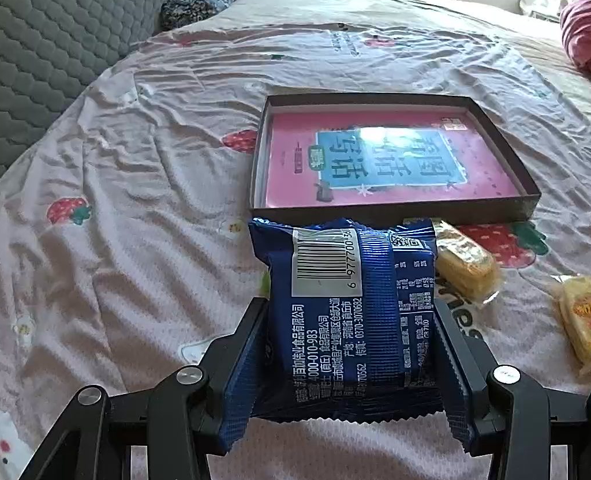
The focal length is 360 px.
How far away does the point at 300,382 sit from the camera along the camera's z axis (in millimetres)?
98

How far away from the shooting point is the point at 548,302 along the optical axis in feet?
0.805

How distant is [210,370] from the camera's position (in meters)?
0.085

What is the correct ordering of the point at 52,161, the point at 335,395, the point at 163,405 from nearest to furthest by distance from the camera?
the point at 163,405, the point at 335,395, the point at 52,161

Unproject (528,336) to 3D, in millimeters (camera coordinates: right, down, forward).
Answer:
(179, 81, 229)

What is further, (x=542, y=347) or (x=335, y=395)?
(x=542, y=347)

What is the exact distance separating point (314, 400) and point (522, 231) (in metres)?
0.318

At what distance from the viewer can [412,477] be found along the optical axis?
175mm

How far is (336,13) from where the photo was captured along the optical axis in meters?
0.976

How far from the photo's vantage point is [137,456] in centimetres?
19.5

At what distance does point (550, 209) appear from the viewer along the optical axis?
0.333m

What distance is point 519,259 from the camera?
0.292 meters

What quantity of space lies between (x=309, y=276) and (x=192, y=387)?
0.165 ft

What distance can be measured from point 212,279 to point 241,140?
22.1 centimetres

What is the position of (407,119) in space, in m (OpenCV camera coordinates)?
(0.155, -0.170, 0.465)

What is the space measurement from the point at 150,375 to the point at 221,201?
0.655 feet

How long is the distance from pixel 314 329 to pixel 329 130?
38.9cm

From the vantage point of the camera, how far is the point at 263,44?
0.679 meters

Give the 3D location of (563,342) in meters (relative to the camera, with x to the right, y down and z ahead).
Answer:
(0.208, 0.088, 0.217)

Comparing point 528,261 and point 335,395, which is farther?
point 528,261

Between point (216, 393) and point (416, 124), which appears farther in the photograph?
point (416, 124)

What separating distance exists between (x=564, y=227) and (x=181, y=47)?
0.824m

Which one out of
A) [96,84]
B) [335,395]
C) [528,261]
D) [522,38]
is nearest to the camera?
[335,395]
